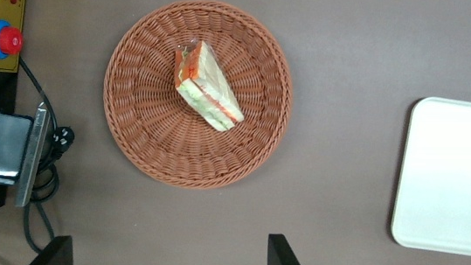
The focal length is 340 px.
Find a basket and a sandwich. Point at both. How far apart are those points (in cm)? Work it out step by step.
Basket: pixel (139, 126), depth ≈ 56.3 cm
Sandwich: pixel (206, 87), depth ≈ 46.1 cm
Difference in the image plane ≈ 12.9 cm
Depth difference = 56.3 − 46.1 = 10.2 cm
Total distance = √(difference in the image plane² + depth difference²) = √(12.9² + 10.2²) = 16.4 cm
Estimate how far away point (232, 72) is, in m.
0.562
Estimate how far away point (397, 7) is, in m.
0.574
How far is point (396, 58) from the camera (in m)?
0.579
